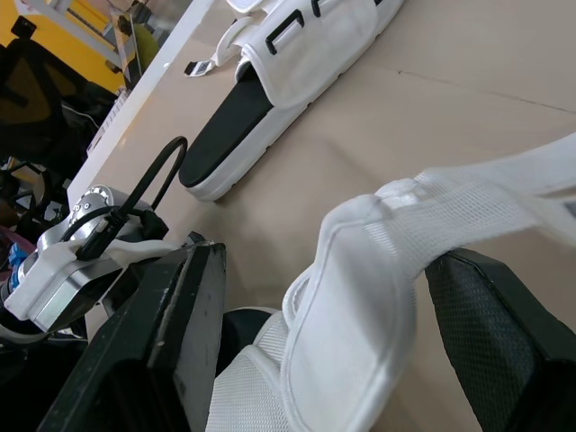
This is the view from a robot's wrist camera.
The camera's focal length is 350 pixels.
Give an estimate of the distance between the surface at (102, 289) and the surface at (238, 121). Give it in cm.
17.2
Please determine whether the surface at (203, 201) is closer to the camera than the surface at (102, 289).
no
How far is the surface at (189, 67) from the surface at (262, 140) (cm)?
33.3
